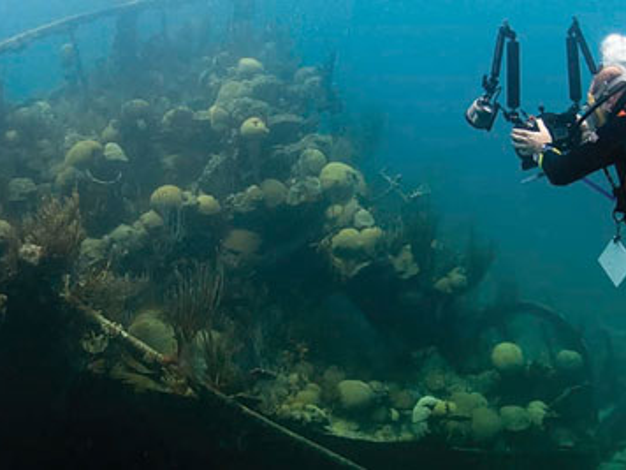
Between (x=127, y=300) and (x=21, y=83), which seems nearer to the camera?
(x=127, y=300)

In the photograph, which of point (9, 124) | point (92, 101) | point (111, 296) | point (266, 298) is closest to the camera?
point (111, 296)

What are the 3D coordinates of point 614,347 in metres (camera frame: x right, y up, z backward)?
(6.70, -2.50, -14.30)

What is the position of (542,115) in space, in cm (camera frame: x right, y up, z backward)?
(140, 73, -398)

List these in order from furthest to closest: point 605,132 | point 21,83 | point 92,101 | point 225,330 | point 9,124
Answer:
point 21,83, point 92,101, point 9,124, point 225,330, point 605,132

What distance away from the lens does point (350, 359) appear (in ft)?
30.0

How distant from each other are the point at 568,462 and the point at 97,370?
5061mm

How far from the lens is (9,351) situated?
5724mm

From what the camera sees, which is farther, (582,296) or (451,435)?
(582,296)

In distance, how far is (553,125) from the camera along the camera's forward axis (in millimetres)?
3888

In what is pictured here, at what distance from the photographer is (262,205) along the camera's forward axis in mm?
9516

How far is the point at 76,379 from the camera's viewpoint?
5.59m

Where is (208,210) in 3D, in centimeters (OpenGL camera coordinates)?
(-138, 33, -928)

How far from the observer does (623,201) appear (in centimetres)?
373

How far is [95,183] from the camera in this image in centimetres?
1030

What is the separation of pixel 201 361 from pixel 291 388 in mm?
1708

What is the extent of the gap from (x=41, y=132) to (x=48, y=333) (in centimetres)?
949

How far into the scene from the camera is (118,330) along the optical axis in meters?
5.51

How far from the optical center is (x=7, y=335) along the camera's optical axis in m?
5.69

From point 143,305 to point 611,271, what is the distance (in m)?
5.42

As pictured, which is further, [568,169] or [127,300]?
[127,300]

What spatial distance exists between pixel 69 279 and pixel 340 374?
3.65 meters

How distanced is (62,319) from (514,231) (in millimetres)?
22551
